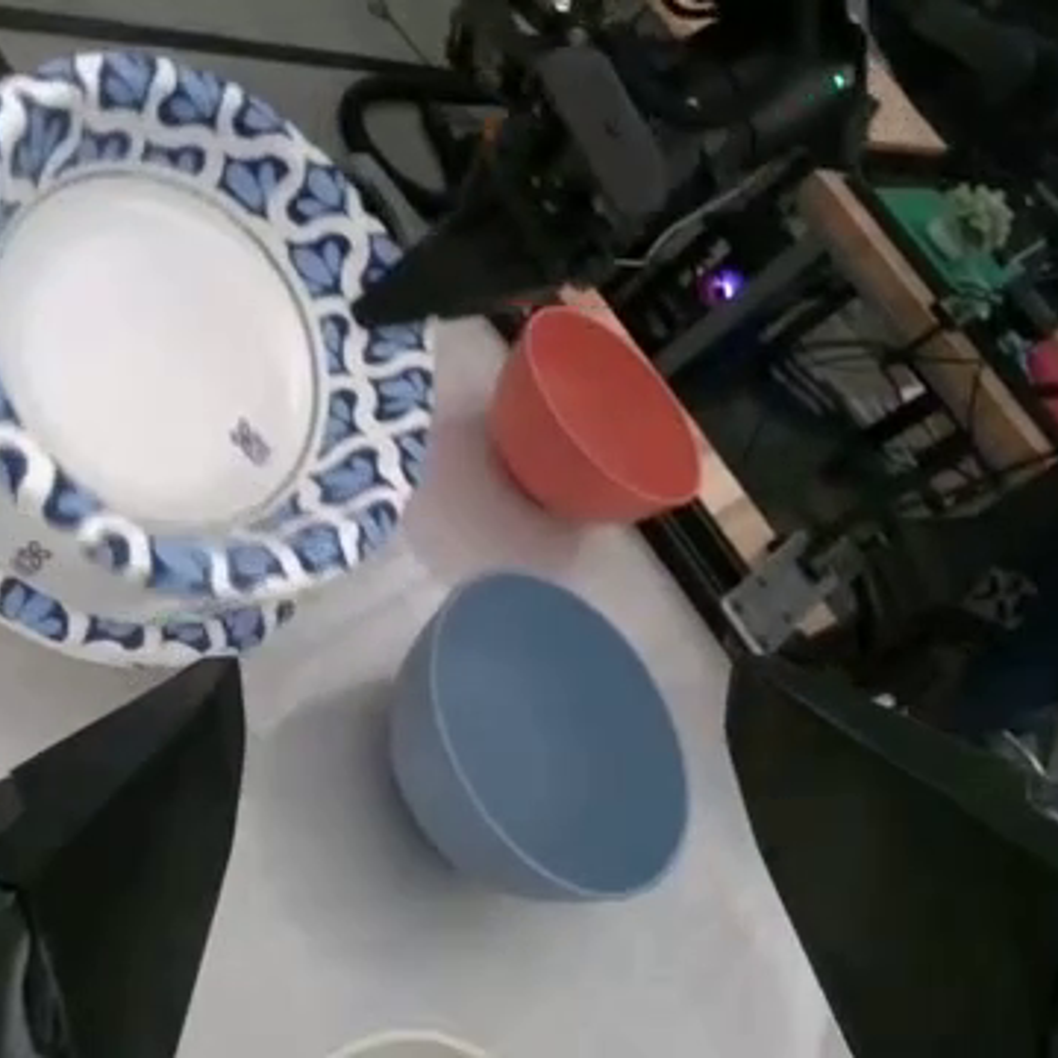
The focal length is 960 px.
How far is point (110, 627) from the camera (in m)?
0.319
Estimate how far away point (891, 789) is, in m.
0.076
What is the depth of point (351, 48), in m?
2.662
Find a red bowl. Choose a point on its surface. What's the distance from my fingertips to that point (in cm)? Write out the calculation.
Where the fingertips would meet: at (488, 704), depth: about 11.0 cm
Red bowl: at (615, 483), depth: about 57.7 cm
Ahead = object depth - fingertip depth = 57.7 - 11.0 = 46.7 cm
Right of the fingertips: about 12.1 cm
Down from the fingertips: about -5.2 cm
Total distance = sqrt(ahead^2 + right^2 + down^2) = sqrt(46.7^2 + 12.1^2 + (-5.2)^2) = 48.5 cm
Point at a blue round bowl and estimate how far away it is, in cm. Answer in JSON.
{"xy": [539, 759], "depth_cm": 48.3}
